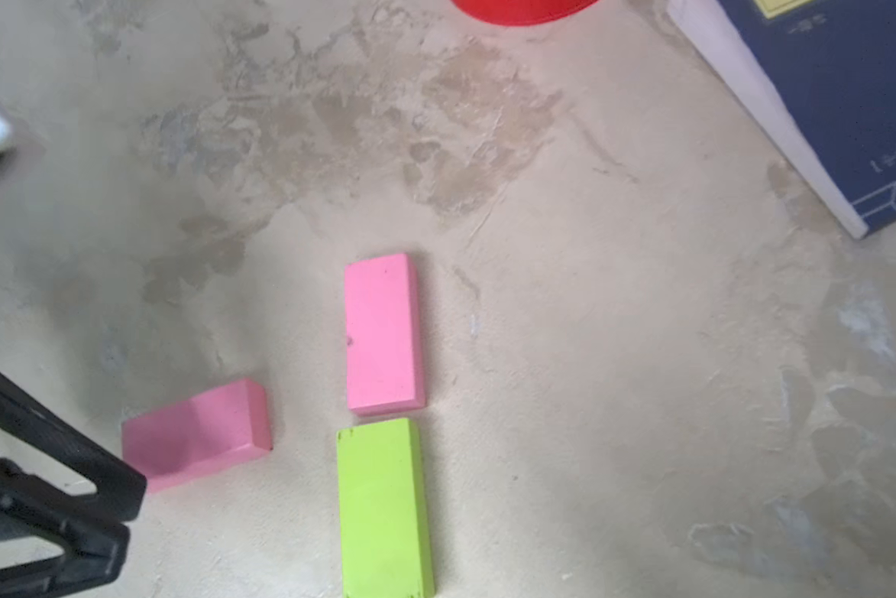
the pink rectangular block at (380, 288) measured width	3.0 centimeters
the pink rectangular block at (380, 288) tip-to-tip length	6.1 centimeters
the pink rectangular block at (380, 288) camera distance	21.4 centimeters
